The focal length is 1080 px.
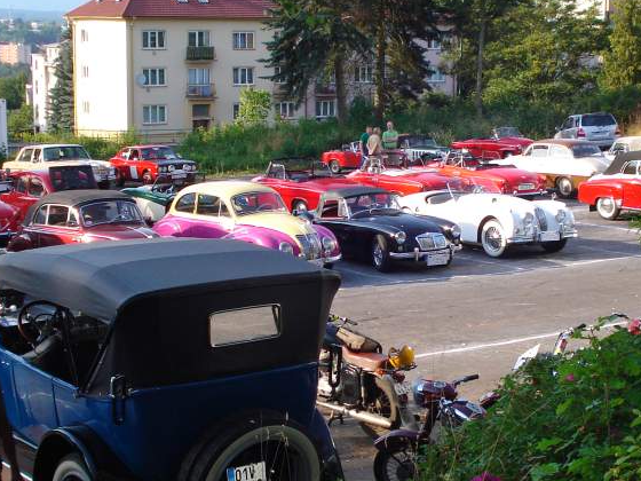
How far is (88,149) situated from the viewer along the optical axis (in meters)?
43.0

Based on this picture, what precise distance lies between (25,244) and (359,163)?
18.8 meters

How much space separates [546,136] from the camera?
45.2 meters

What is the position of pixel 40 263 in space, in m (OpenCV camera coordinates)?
(-1.97, 0.17, 7.84)

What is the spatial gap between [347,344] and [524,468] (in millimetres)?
5618

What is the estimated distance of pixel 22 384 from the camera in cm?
811

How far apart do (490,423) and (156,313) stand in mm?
2374

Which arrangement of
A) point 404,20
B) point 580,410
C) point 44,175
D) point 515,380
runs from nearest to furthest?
point 580,410 → point 515,380 → point 44,175 → point 404,20

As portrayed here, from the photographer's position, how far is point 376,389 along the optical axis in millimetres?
9973

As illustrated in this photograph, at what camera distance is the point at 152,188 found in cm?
2683

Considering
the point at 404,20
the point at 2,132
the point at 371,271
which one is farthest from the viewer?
the point at 404,20

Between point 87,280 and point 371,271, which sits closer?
point 87,280

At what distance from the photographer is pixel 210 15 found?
70651 mm

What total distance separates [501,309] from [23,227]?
26.8 feet

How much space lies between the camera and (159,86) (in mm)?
71159

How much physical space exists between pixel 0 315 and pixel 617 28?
49629 millimetres

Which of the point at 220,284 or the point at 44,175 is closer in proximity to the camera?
the point at 220,284

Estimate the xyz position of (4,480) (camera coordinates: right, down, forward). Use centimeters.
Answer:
(-225, 171, 794)

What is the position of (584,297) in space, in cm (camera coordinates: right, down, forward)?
(411, 88, 1666)

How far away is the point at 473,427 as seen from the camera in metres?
5.56

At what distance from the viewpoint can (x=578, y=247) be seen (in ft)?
70.7

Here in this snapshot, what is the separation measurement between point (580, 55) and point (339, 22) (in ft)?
59.3

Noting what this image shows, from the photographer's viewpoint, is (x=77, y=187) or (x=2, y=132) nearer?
(x=77, y=187)
